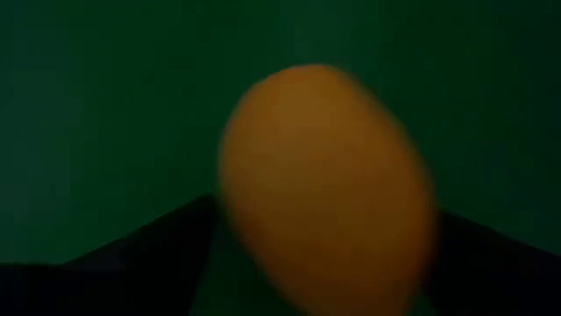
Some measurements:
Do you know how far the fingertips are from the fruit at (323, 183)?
1.5 in
